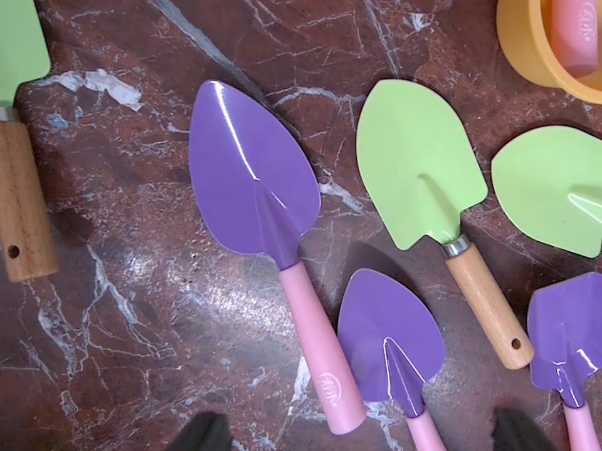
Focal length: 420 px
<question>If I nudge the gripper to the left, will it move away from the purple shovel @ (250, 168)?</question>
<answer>no</answer>
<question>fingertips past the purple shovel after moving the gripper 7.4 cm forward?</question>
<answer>no</answer>
